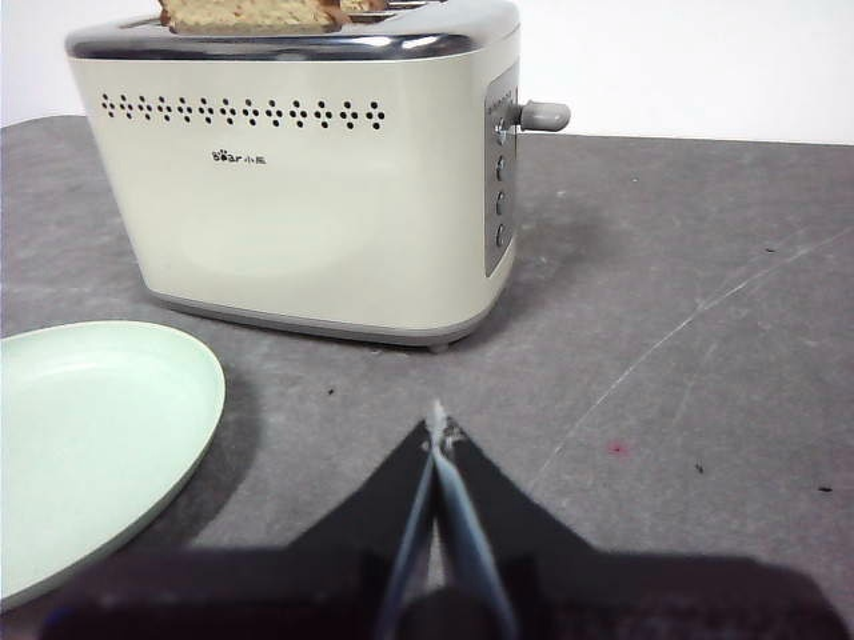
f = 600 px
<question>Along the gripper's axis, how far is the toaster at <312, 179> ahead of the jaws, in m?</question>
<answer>Approx. 0.20m</answer>
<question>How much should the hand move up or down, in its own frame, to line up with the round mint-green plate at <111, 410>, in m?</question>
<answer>0.09m down</answer>
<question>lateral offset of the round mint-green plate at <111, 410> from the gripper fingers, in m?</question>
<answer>0.18m left</answer>
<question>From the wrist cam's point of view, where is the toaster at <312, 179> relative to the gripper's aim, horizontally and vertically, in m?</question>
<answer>0.06m left and 0.03m up</answer>
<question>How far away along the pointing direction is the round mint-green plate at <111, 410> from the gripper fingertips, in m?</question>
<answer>Approx. 0.17m</answer>
